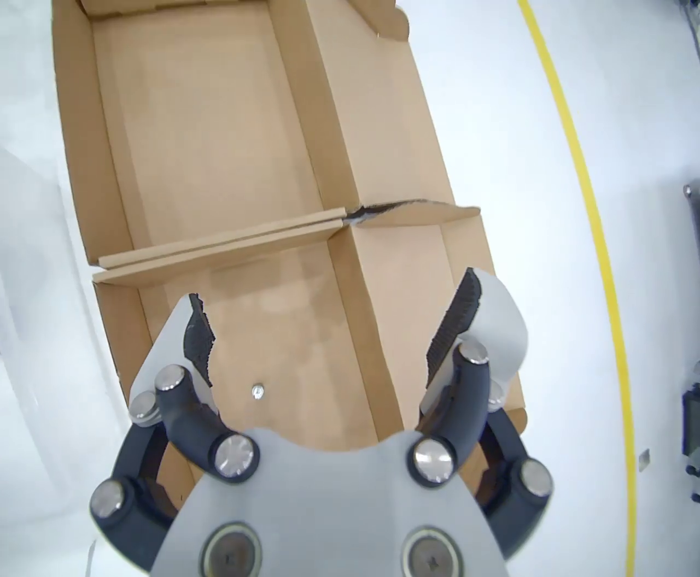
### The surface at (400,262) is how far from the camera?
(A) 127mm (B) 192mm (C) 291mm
C

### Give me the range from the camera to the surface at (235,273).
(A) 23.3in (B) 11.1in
B

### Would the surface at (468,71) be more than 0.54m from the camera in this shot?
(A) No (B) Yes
B

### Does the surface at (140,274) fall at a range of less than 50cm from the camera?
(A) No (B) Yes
B

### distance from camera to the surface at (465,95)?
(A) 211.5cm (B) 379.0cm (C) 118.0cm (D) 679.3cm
C

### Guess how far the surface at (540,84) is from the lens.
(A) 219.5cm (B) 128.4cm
B

